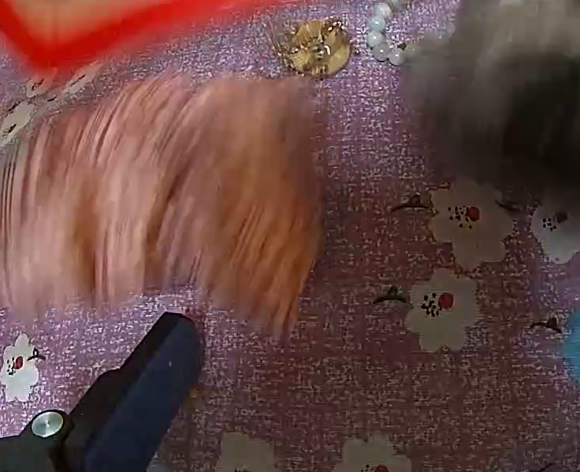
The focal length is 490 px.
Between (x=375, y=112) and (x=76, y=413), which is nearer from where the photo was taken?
(x=76, y=413)

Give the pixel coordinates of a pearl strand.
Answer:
(412, 6)

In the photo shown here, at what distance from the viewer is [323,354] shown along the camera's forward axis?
11.5 cm

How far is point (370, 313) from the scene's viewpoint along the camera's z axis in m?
0.117

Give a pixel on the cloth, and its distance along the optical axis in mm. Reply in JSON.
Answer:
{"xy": [381, 409], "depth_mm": 107}

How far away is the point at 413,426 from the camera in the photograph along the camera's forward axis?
0.103 metres

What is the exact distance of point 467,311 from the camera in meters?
0.112

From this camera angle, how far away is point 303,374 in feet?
0.375

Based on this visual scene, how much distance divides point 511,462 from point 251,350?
0.067 m

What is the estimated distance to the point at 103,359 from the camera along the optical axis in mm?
126

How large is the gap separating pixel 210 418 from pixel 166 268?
38 millimetres

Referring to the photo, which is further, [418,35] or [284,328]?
[418,35]

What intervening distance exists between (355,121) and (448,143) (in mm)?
29

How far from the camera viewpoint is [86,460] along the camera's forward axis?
2.77 inches

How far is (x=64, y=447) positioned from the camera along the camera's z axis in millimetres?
72

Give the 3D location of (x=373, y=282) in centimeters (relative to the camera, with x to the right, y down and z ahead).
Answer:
(2.1, 1.2, 12.0)

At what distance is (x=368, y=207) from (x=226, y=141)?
4.5 centimetres

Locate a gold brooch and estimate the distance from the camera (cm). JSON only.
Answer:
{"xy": [314, 46], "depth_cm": 16.2}

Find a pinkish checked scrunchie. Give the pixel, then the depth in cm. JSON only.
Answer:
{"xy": [152, 196], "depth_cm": 10.4}

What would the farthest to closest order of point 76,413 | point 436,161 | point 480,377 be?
point 436,161, point 480,377, point 76,413

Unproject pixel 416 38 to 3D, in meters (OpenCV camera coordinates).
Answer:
(0.043, -0.069, 0.155)
